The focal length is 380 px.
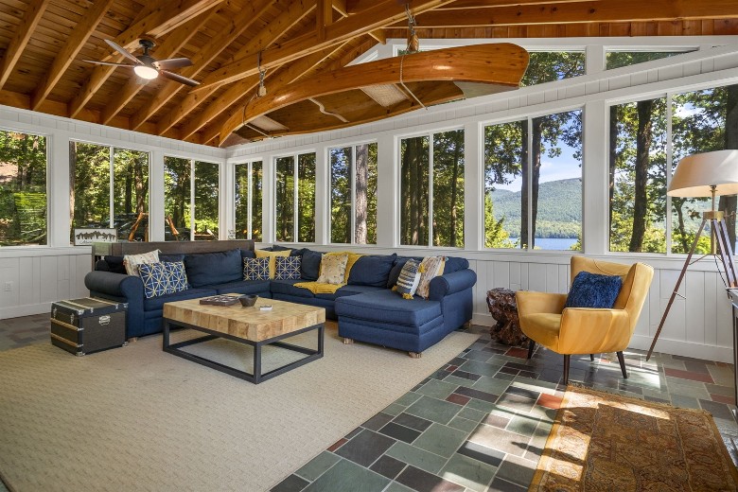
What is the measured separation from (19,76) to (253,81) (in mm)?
3026

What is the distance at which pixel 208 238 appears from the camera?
25.5 ft

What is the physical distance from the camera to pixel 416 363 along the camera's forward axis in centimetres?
347

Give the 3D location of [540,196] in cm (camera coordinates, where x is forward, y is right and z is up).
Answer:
(466, 209, 60)

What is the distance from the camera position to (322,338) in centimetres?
360

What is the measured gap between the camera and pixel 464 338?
4.31 meters

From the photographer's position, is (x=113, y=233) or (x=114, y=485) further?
(x=113, y=233)

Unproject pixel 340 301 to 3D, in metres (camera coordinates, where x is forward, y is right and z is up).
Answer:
(4.08, -0.31, -0.59)

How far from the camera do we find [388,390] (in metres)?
2.88

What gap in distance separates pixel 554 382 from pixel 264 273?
13.2 ft

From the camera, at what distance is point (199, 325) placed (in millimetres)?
3391

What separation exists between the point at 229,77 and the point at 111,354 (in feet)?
10.4

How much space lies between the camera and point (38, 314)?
17.7 feet

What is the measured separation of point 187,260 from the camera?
513cm

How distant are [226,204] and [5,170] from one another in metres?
3.40

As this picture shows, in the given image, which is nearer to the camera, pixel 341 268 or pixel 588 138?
pixel 588 138

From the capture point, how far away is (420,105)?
3.25m

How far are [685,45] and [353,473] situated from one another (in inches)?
191

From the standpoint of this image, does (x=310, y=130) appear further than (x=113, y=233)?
No

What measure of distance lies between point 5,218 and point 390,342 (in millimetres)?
5639

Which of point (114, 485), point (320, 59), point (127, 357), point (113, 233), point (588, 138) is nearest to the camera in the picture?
point (114, 485)

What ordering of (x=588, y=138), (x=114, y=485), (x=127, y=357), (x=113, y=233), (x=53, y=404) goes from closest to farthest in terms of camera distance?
(x=114, y=485) < (x=53, y=404) < (x=127, y=357) < (x=588, y=138) < (x=113, y=233)

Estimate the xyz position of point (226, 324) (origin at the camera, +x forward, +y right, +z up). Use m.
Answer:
(3.17, -1.18, -0.65)
